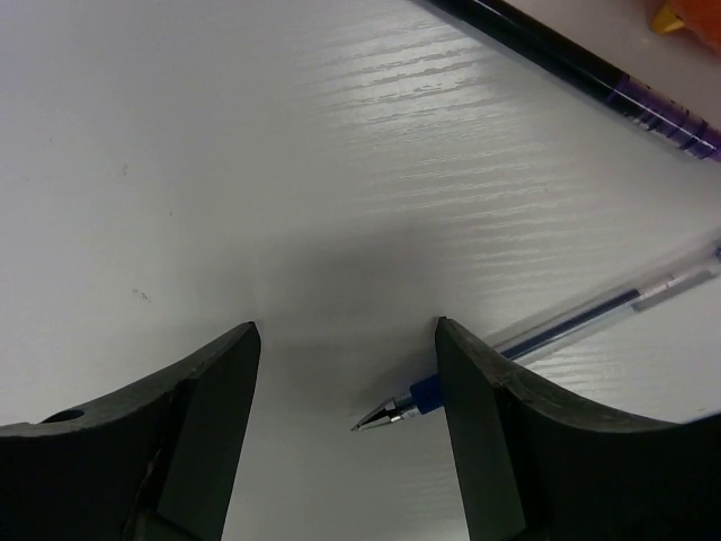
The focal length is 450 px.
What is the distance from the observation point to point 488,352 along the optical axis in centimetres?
11.2

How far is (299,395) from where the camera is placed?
16.1 centimetres

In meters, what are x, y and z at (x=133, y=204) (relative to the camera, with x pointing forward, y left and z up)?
(0.151, 0.078, 0.024)

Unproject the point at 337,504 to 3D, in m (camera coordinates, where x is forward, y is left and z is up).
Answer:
(0.169, 0.010, -0.088)

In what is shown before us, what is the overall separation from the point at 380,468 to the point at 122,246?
12.2cm

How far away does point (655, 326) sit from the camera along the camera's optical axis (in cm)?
14.6

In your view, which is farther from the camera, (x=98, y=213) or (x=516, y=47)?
(x=98, y=213)

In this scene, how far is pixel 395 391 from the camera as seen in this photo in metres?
0.158

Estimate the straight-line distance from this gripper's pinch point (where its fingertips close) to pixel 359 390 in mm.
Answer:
25

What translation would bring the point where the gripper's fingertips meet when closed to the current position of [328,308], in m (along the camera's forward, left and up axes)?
(0.004, 0.007, 0.007)

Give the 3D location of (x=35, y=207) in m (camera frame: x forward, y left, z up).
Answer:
(0.154, 0.115, 0.023)

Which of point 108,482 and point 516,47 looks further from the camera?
point 516,47

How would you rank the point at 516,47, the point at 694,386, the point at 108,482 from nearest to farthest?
the point at 108,482 → the point at 516,47 → the point at 694,386

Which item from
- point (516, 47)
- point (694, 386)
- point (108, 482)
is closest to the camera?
point (108, 482)

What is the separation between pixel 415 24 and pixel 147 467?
0.134 metres

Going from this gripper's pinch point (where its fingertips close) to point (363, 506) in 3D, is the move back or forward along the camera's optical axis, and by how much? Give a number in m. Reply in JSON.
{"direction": "forward", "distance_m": 0.019}

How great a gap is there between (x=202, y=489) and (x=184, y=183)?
9.6cm

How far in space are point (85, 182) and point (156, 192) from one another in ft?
0.084

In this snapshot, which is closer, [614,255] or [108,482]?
[108,482]

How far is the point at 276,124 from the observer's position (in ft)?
0.467

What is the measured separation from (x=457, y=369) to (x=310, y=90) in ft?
0.313

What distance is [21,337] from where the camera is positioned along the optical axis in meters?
0.165

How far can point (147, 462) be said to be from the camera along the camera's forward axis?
2.91 inches

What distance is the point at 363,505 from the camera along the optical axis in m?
0.168

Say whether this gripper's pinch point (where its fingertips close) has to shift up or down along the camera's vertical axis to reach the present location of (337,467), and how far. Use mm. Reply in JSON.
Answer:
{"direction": "down", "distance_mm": 53}

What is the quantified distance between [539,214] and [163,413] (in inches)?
4.70

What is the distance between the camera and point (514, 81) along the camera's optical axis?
0.441 ft
